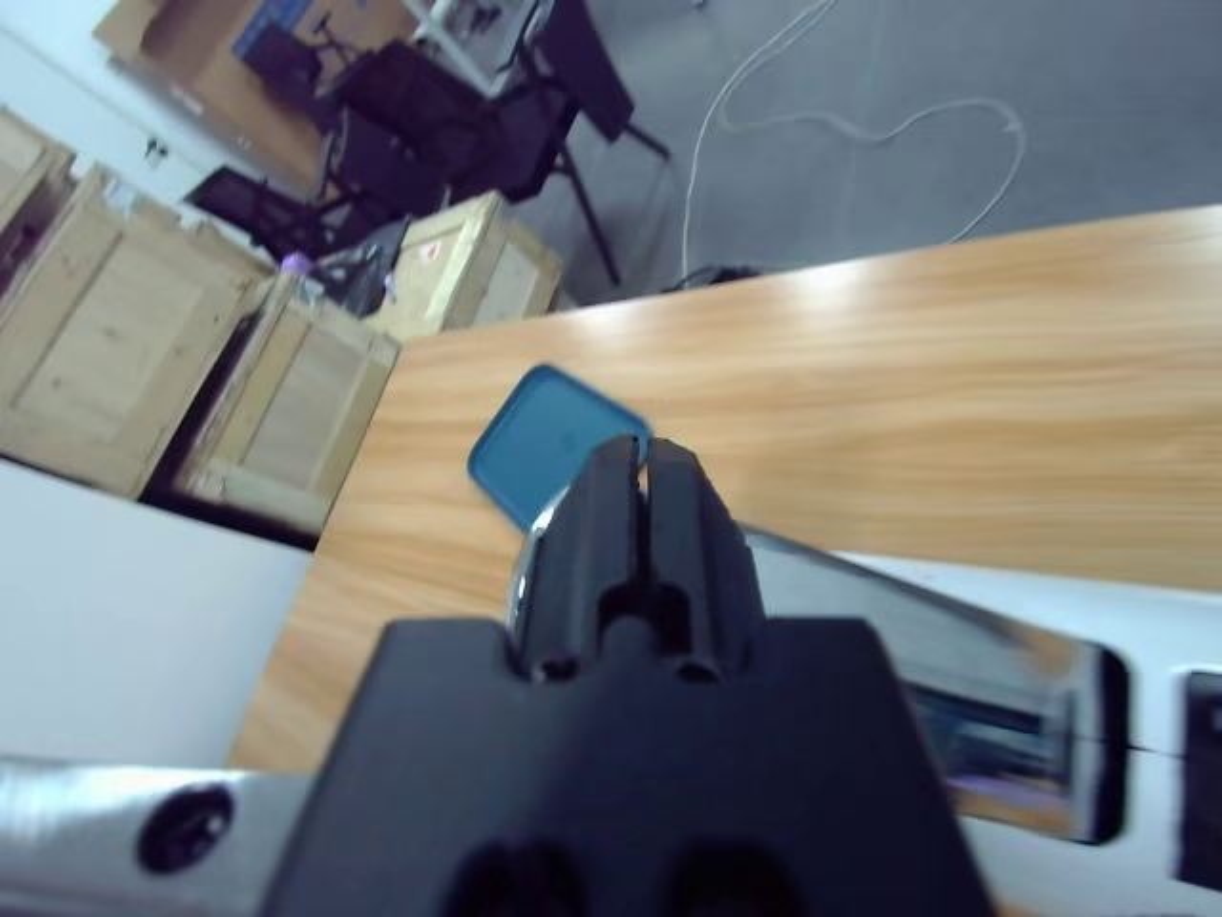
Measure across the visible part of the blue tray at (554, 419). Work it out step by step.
Physical size ≈ 17.0 cm
Opposite edges: (498, 503), (604, 396)
Size in pixels = sqrt((604 - 498)^2 + (503 - 396)^2) = 151 px
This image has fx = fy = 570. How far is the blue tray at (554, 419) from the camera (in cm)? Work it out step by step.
Distance = focal length * physical size / size in pixels = 570 * 17.0 / 151 = 64.2 cm
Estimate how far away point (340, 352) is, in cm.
126.3
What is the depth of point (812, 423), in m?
0.470
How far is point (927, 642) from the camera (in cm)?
17.0
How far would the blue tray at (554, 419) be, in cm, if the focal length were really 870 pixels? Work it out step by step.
Distance = focal length * physical size / size in pixels = 870 * 17.0 / 151 = 97.9 cm
